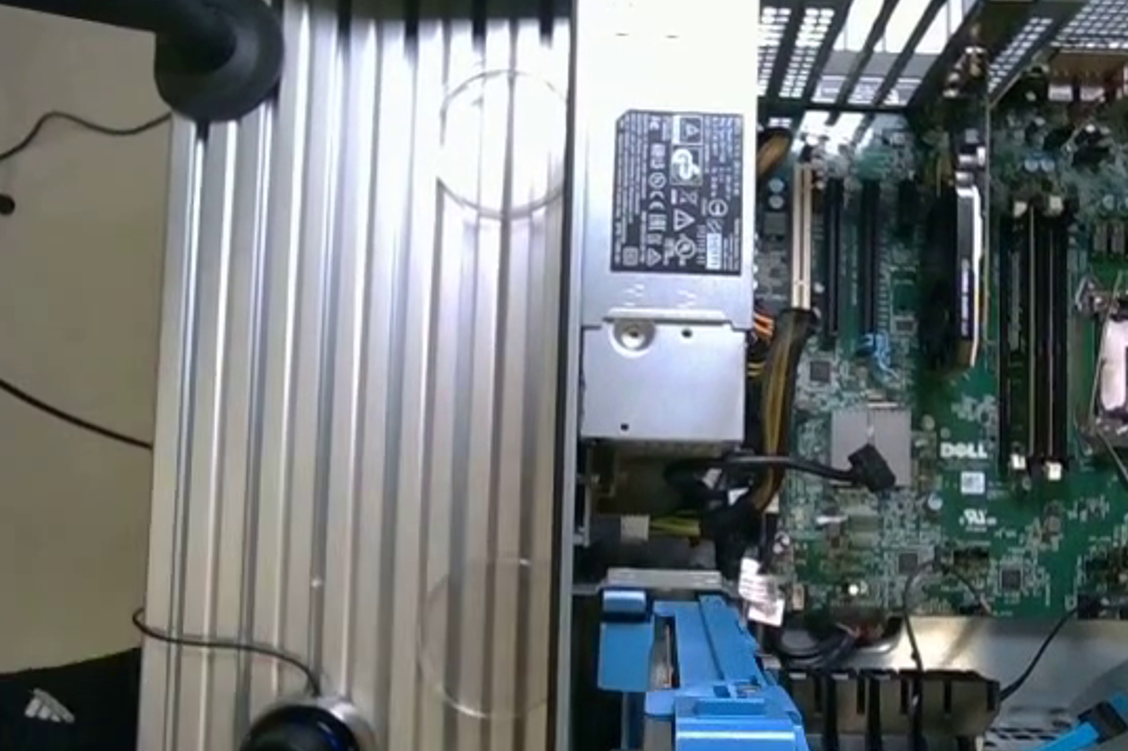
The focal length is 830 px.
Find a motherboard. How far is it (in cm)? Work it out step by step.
Position in the image: (1082, 419)
Edges: (1024, 101), (1036, 614)
Size in the image = sqrt((1036 - 1024)**2 + (614 - 101)**2) = 513 px
True size ~ 29.4 cm
Depth = focal length * true size / size in the image = 830 * 29.4 / 513 = 47.6 cm
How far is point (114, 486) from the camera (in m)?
1.292
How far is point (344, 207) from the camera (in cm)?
49.3
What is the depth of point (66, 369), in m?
1.315
